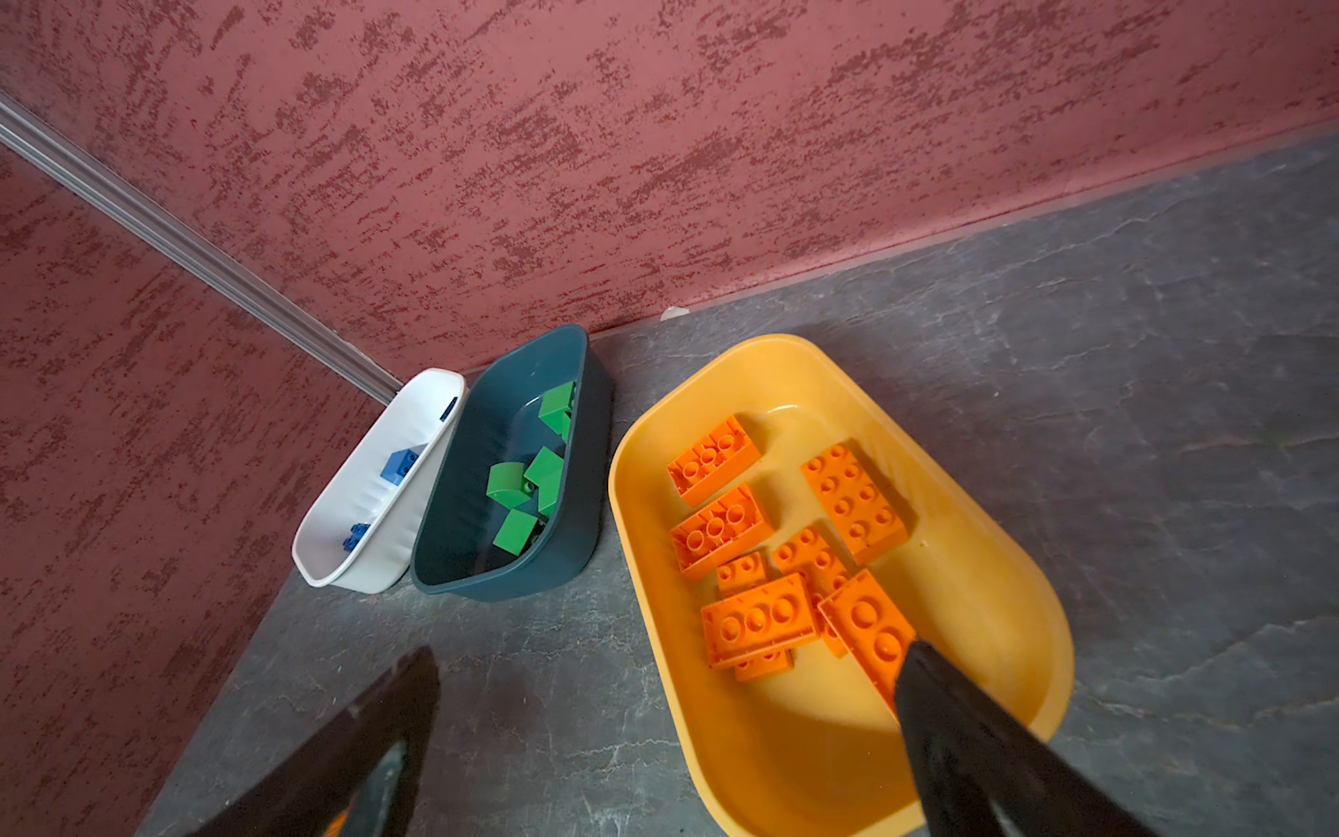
Measured from the camera's view, what's the offset of the orange lego at pixel x=872, y=530 from the yellow container at pixel x=792, y=742 in left/right, up/down and forward/back? (in cm) Use signs: + is right and down and forward. Return JSON.
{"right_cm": 4.9, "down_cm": -9.9, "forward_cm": 1.7}
Fingers open to 1.8 cm. Is the orange brick at pixel x=727, y=527 narrow enough for them? Return JSON.
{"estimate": false}
The orange brick at pixel x=727, y=527 is the goal: which vertical direction on screen gets the yellow container at pixel x=792, y=742 there? Return JSON.
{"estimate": "up"}
In terms of width, is the orange lego at pixel x=872, y=530 smaller than 2 cm? Return JSON.
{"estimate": false}
